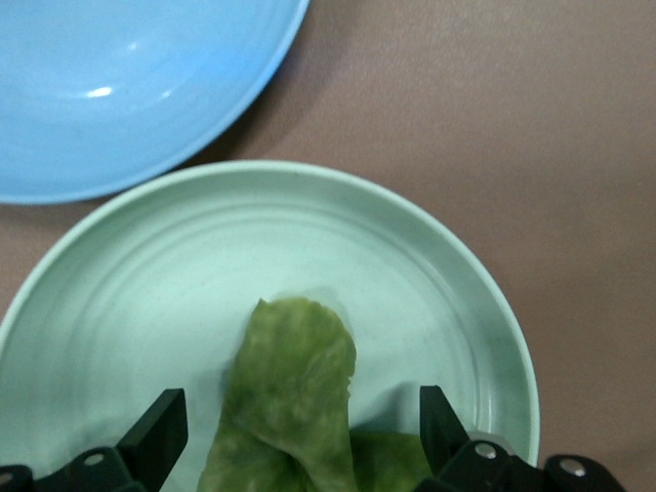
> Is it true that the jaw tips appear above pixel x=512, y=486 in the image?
Yes.
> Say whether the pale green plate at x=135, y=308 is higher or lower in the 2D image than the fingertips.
The pale green plate at x=135, y=308 is higher in the 2D image.
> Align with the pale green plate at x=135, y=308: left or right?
Left, that's it.
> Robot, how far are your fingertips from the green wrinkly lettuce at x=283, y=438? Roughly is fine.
Estimated at 3 cm.
